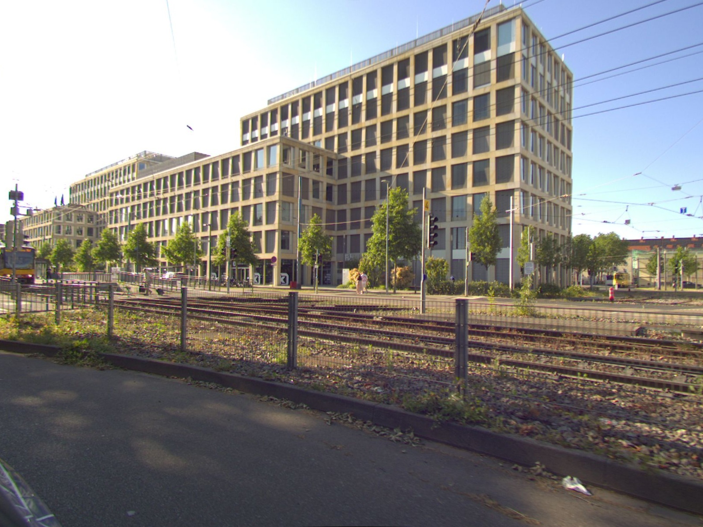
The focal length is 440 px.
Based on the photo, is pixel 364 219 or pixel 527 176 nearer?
pixel 527 176

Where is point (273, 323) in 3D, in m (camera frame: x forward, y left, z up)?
(13.09, 2.34, -1.72)

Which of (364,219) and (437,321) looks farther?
(364,219)

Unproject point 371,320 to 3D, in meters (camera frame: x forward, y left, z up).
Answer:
(13.01, -0.58, -1.66)

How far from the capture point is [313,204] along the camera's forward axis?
61585mm

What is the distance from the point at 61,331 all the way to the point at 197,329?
2896 mm

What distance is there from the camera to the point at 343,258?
210 feet

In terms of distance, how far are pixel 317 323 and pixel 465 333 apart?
405cm

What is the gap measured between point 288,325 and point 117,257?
76649mm

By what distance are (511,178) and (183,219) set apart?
5214cm

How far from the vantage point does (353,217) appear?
62.9 m

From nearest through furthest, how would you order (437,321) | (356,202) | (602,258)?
1. (437,321)
2. (602,258)
3. (356,202)

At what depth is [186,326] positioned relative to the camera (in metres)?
11.6

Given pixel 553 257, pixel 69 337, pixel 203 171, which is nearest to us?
pixel 69 337

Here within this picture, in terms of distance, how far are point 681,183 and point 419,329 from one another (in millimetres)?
25568

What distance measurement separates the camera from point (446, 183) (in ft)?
173

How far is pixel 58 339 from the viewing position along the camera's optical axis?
8147 millimetres

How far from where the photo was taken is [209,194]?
68.0 m

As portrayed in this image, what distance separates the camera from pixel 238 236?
166 ft

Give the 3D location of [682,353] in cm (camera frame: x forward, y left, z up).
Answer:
(789, -600, -159)

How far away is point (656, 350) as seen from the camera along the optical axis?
806 centimetres

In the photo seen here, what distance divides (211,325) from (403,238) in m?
24.3
